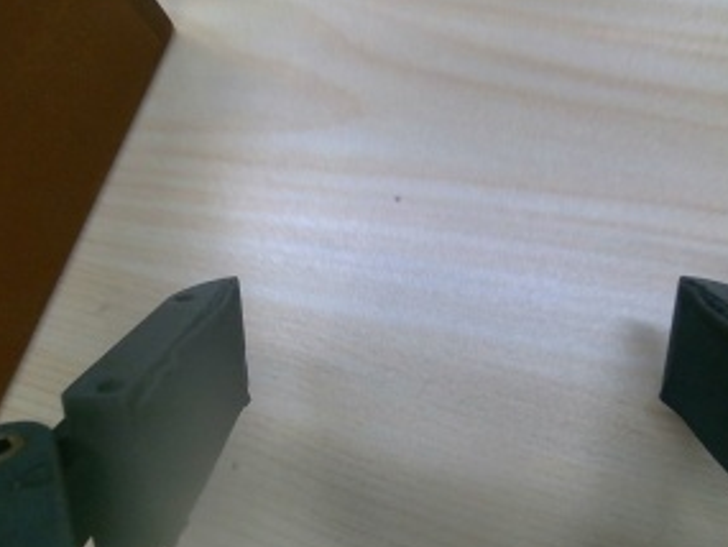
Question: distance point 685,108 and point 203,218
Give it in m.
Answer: Approx. 0.117 metres.

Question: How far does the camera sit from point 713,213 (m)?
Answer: Approx. 0.114 metres.

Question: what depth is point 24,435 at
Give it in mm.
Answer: Approx. 67 millimetres.

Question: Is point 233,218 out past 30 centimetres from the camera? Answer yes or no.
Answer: No.

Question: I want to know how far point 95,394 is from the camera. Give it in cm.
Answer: Approx. 6.5 centimetres.

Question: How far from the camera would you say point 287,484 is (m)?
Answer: Approx. 0.118 metres.

